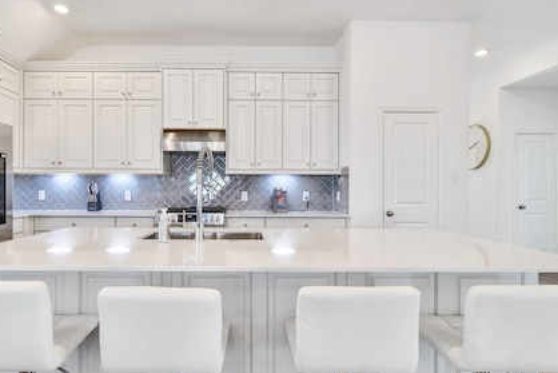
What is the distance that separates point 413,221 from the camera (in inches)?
162

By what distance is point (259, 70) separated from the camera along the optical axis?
173 inches

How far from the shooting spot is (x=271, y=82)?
4.42 meters

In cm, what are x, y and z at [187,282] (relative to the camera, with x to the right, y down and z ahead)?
(-44, 46, 185)

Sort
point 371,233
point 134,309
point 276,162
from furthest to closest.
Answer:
1. point 276,162
2. point 371,233
3. point 134,309

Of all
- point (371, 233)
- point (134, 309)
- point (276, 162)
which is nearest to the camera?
point (134, 309)

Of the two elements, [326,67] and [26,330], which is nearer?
[26,330]

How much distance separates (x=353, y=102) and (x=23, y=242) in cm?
316

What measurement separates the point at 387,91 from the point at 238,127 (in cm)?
160

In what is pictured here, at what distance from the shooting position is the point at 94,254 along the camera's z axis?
5.59ft

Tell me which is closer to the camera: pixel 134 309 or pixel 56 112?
pixel 134 309

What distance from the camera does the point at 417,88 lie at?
410cm

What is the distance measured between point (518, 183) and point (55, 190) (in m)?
6.27

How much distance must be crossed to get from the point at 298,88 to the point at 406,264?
318cm

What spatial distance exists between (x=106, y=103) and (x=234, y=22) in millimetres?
1685

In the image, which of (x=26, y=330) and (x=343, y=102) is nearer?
(x=26, y=330)

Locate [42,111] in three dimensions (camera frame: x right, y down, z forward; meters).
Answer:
(-2.67, -0.84, 4.24)

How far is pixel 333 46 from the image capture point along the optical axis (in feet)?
15.6

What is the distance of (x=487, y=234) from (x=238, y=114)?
14.0 feet

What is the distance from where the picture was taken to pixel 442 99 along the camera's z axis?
4.12 meters

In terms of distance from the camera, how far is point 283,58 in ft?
15.7

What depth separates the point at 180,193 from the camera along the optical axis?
467 centimetres

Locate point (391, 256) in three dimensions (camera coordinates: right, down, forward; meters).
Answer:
(0.49, 0.30, 1.77)
